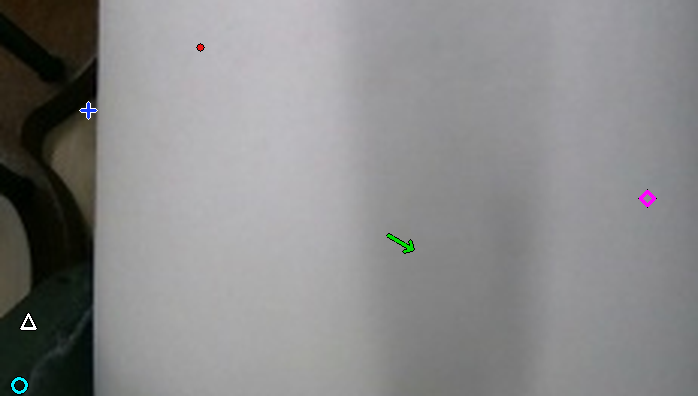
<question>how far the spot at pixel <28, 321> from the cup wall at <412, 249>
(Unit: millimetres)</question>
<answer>Just about 48 mm.</answer>
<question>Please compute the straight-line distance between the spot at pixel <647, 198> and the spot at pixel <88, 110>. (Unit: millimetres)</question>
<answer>About 178 mm, straight-line.</answer>
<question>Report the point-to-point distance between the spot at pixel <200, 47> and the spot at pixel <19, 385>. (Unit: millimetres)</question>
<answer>It's about 37 mm.</answer>
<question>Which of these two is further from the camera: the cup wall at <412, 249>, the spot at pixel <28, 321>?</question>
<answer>The spot at pixel <28, 321> is further away.</answer>
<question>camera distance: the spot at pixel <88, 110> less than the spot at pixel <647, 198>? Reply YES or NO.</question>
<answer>NO</answer>
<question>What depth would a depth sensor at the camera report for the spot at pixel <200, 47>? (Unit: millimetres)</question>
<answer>Approximately 53 mm.</answer>
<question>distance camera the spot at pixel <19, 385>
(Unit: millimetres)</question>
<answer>Somewhere near 60 mm.</answer>
